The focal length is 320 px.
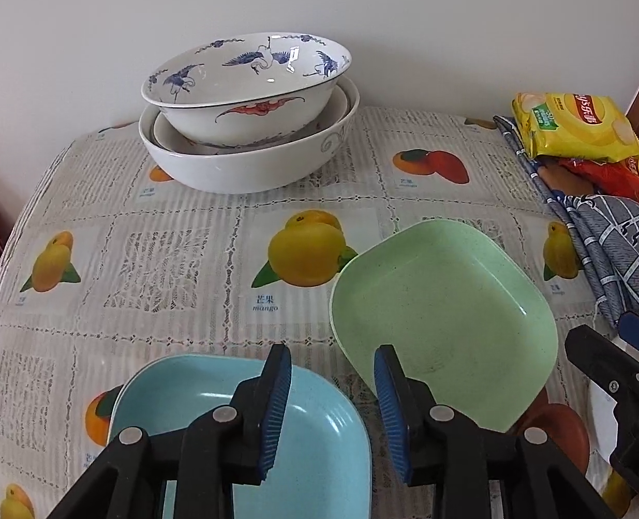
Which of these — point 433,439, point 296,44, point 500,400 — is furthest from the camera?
point 296,44

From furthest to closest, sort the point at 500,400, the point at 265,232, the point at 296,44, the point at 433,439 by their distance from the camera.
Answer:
1. the point at 296,44
2. the point at 265,232
3. the point at 500,400
4. the point at 433,439

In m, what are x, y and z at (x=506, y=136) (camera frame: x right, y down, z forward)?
(0.249, -0.169, 0.352)

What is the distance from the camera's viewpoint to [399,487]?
147mm

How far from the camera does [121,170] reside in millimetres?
290

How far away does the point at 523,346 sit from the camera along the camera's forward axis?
7.50 inches

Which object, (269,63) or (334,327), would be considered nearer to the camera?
(334,327)

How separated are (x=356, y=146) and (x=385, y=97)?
12.0 cm

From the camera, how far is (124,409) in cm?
14.2

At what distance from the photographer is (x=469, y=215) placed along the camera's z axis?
0.262 metres

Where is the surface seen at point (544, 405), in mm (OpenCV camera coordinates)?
(138, 89, 145)

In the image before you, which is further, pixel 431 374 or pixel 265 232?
pixel 265 232

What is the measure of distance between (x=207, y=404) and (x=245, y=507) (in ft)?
0.210

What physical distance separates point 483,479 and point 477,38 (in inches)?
17.59

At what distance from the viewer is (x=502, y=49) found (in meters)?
0.305

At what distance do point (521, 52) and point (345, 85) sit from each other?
0.284m

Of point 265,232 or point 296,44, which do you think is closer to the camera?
point 265,232

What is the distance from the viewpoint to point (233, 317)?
0.671ft

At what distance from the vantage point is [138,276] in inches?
8.59

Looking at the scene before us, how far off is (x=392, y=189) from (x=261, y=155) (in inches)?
5.06

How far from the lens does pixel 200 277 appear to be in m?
0.220

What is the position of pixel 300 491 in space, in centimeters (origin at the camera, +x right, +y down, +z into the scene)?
(-1.1, 12.3, 13.6)

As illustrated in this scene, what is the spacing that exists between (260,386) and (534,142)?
383mm
